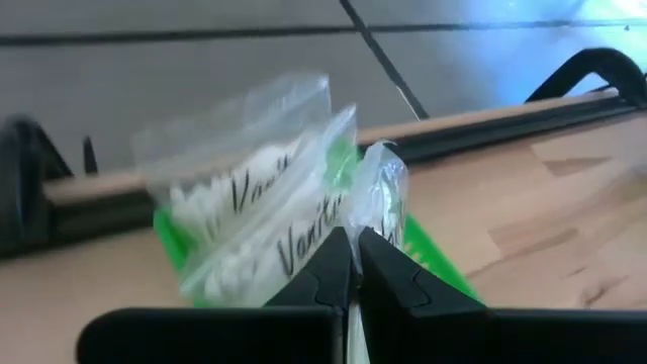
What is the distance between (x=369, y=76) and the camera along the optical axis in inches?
64.95

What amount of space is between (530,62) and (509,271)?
242.4cm

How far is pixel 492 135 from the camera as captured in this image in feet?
1.004

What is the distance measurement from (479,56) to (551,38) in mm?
873

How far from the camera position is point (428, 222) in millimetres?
246

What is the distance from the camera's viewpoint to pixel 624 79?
0.400m

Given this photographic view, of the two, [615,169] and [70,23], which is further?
[70,23]

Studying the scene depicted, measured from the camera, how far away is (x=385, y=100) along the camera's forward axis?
158.2 centimetres

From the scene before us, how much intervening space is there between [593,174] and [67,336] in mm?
445

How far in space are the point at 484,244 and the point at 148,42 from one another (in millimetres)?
1519

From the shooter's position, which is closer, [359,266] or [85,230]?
[359,266]

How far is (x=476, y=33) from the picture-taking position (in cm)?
217.3

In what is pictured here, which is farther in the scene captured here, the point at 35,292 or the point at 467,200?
the point at 467,200

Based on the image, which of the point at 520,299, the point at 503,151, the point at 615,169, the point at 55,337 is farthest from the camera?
the point at 615,169

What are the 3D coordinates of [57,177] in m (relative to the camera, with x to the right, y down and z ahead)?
(-0.156, -0.004, 0.188)

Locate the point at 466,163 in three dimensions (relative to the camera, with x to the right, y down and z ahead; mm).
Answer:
(126, -20, 292)

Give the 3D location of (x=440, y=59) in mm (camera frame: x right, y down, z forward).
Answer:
(664, -731, 1891)

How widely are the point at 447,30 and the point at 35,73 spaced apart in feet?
6.980

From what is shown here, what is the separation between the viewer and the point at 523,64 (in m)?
2.104

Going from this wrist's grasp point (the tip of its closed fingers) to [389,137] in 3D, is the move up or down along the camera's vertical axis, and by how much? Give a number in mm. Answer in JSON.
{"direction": "up", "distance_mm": 58}

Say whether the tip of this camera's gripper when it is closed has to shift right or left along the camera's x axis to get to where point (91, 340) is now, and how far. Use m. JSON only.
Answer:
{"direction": "left", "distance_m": 0.035}

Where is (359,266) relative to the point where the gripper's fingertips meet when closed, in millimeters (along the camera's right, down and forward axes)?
(-1, 3, -21)

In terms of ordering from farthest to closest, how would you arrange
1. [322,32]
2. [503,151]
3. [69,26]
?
1. [322,32]
2. [69,26]
3. [503,151]

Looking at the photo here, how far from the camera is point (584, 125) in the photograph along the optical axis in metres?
0.379

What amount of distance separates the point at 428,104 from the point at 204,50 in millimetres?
1080

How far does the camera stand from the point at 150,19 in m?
1.419

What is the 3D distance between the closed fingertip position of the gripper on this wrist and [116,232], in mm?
151
